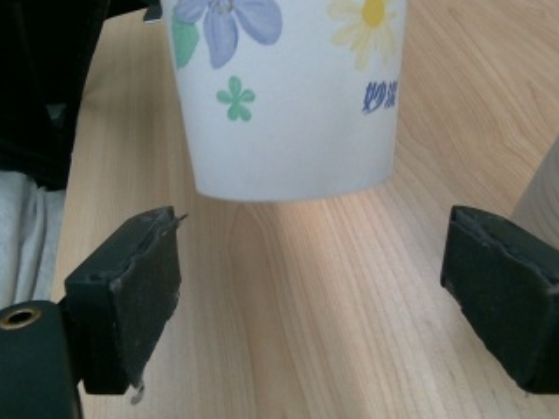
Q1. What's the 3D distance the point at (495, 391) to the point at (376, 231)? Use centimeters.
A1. Straight line: 9.7 centimeters.

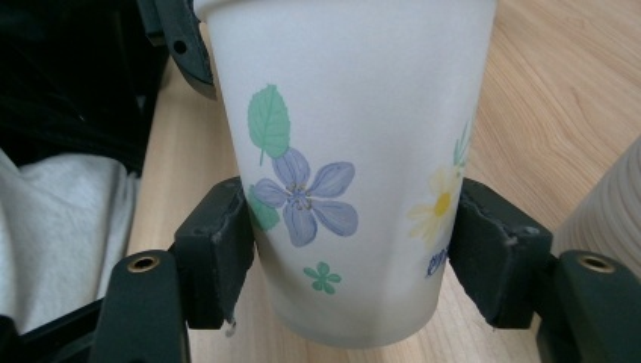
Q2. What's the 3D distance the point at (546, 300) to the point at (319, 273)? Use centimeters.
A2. Straight line: 4.6 centimeters.

